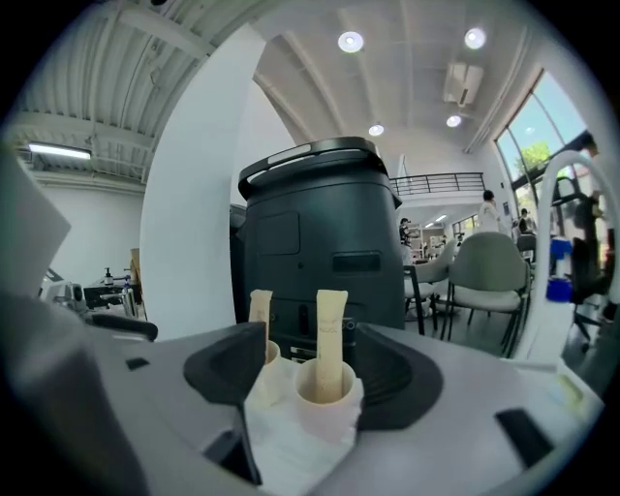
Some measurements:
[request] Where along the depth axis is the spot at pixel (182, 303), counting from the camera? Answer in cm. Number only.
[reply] 28.3
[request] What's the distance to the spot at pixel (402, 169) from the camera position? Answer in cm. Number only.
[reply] 519.2
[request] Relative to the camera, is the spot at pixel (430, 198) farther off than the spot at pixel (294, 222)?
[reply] Yes.
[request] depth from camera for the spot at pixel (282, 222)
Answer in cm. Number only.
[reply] 42.0
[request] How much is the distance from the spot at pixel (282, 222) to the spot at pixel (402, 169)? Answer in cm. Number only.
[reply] 708.5
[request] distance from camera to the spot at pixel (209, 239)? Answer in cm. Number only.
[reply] 36.7
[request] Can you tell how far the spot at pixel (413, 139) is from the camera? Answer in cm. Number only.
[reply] 391.0
